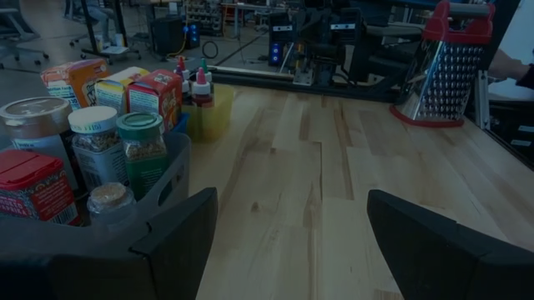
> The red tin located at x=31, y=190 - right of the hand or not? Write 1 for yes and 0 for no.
0
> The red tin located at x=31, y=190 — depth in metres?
0.235 meters.
